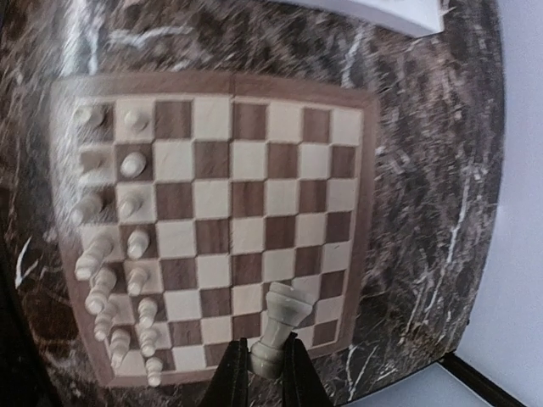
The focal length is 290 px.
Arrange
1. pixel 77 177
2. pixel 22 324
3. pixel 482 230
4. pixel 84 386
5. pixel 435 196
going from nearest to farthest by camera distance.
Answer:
pixel 77 177
pixel 22 324
pixel 84 386
pixel 435 196
pixel 482 230

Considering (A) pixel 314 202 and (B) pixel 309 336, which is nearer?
(A) pixel 314 202

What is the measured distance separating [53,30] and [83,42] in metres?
0.034

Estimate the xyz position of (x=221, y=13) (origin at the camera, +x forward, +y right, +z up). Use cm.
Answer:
(21.6, -3.7, 16.7)

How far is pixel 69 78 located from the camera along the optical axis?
6.64 inches

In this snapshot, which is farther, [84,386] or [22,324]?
[84,386]

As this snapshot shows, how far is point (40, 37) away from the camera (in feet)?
0.552

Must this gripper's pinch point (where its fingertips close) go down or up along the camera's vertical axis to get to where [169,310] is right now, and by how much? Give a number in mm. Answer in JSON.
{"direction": "down", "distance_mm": 40}

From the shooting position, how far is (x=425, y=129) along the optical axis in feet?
1.028

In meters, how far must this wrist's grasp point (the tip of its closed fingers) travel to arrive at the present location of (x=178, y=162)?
0.156

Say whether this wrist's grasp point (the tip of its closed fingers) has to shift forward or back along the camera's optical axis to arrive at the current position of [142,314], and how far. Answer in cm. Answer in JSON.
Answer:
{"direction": "forward", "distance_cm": 11.0}

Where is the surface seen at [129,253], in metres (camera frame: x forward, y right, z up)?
(0.210, -0.106, -0.039)

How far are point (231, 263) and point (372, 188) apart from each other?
0.499 ft

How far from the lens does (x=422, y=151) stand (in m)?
0.318

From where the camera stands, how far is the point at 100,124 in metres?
0.185

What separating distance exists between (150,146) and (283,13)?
0.569ft

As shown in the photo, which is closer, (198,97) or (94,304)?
(94,304)

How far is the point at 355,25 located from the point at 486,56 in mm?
285

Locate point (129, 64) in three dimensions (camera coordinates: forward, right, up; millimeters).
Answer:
(202, -110, 114)

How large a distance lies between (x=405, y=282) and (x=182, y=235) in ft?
0.989

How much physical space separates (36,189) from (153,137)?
0.388 ft

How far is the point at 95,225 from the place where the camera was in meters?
0.198

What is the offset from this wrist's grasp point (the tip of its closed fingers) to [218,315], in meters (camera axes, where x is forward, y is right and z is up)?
(0.152, -0.041, -0.048)

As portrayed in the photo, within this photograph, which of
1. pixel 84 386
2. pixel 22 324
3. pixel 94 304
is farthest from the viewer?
pixel 84 386

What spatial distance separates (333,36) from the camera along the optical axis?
253 mm

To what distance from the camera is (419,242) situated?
1.143ft

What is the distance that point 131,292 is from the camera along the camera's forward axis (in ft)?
0.706
